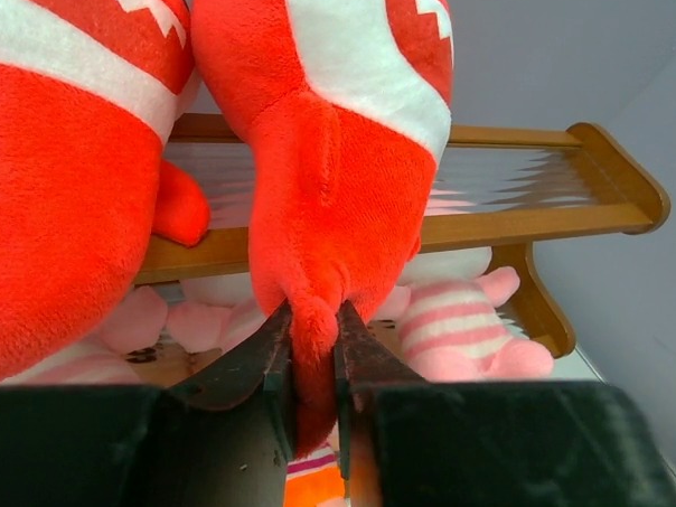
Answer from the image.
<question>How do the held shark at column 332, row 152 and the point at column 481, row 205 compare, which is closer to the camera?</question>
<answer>held shark at column 332, row 152</answer>
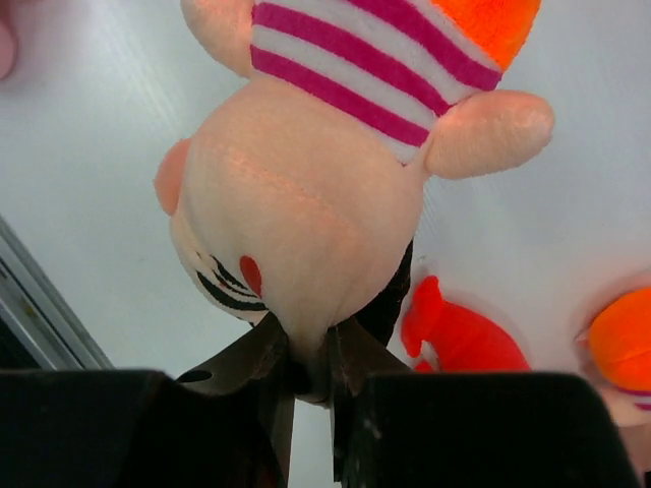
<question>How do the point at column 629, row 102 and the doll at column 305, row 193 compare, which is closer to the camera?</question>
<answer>doll at column 305, row 193</answer>
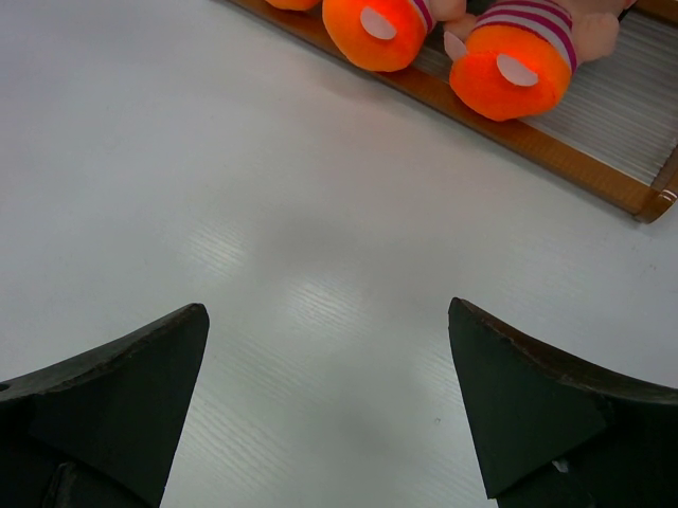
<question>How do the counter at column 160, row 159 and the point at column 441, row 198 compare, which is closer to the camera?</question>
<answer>point at column 441, row 198</answer>
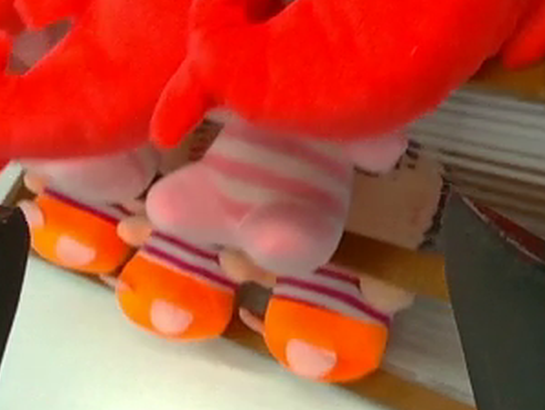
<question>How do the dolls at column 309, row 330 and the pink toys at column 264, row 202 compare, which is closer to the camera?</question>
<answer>pink toys</answer>
